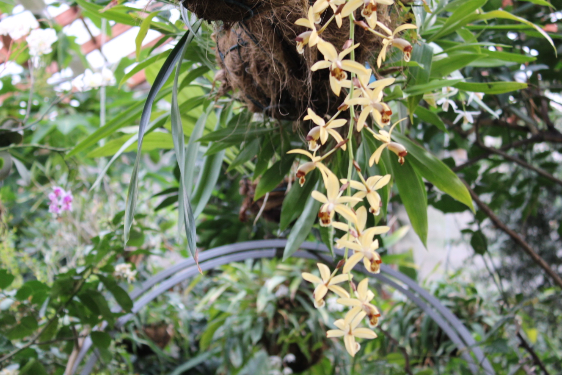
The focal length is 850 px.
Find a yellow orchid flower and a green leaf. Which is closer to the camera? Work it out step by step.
Yellow orchid flower: at (332, 200), depth ≈ 101.6 cm
Green leaf: at (145, 123), depth ≈ 114.1 cm
Comparison: 101.6 < 114.1
Closer: yellow orchid flower
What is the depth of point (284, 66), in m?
1.231
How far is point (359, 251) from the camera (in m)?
0.998
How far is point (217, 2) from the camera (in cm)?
113.6
